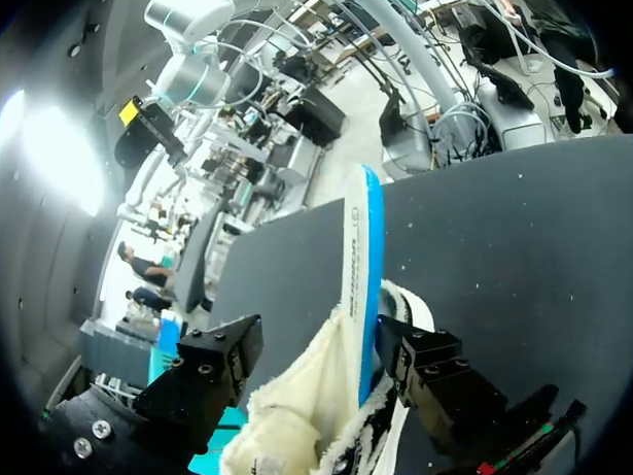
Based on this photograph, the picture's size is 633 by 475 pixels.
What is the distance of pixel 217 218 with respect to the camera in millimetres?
1163

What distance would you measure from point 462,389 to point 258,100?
246.2 centimetres

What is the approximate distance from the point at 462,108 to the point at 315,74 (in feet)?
10.98

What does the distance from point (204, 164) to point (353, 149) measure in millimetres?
2662

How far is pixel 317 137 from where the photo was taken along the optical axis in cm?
203.2

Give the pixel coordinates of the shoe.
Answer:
(358, 278)

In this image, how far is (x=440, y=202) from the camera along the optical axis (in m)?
0.19

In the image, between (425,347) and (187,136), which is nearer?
(425,347)

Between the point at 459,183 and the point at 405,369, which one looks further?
the point at 459,183

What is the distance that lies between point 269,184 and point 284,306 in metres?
2.08

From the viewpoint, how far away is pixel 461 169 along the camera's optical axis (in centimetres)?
17.9

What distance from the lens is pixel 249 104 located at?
1.85 m

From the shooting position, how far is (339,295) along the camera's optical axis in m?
0.24

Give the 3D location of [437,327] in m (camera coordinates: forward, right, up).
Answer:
(0.143, 0.097, -0.071)

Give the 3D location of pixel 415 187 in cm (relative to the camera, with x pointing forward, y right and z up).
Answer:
(21.8, 10.8, 5.6)

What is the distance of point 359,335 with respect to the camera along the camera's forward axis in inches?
4.08

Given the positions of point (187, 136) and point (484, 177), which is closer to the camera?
point (484, 177)

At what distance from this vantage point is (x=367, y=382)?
0.10 meters
